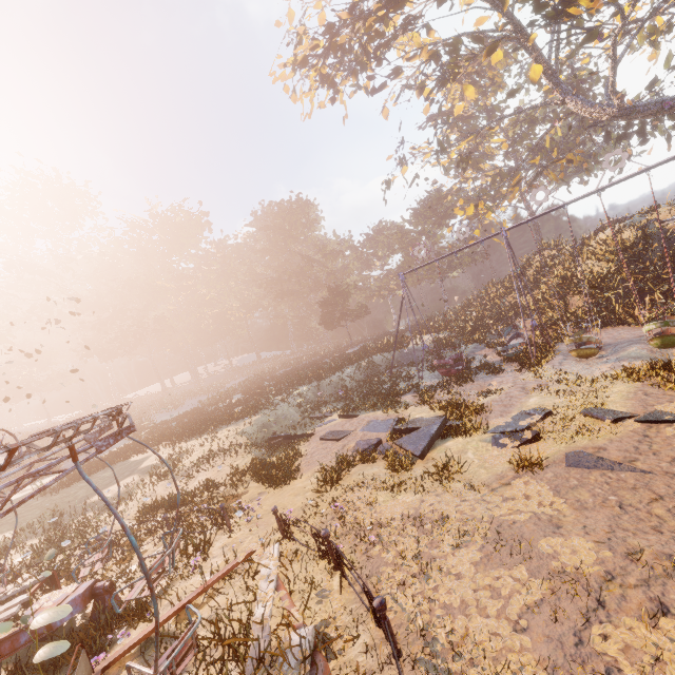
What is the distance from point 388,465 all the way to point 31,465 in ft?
25.1

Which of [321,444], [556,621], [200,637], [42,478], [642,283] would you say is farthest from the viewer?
[42,478]

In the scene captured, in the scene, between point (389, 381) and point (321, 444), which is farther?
point (389, 381)

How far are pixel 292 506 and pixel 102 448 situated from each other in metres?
5.89

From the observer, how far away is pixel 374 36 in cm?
1903

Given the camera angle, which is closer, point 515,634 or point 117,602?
point 515,634

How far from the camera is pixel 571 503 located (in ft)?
20.1

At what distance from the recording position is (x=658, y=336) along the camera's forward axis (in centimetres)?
1121

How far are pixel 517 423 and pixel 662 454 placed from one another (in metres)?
3.42

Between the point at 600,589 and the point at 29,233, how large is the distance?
241ft

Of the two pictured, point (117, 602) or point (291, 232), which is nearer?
point (117, 602)

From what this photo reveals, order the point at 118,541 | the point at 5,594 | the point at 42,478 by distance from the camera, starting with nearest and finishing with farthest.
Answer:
1. the point at 5,594
2. the point at 118,541
3. the point at 42,478

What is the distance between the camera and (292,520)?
790 centimetres

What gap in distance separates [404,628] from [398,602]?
1.24 feet

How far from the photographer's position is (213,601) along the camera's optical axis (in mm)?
6305

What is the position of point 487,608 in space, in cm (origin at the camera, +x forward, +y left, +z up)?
(435, -194, -348)

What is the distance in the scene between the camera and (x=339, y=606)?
5137 millimetres

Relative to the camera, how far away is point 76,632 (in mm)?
6324

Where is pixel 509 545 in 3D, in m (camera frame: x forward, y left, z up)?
(5.24, -2.68, -3.24)

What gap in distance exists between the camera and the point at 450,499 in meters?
6.97

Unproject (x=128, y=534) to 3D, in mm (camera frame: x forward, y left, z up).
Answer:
(2881, 1787, -1679)

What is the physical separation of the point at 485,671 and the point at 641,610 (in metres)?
1.86

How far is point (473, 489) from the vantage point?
24.2ft
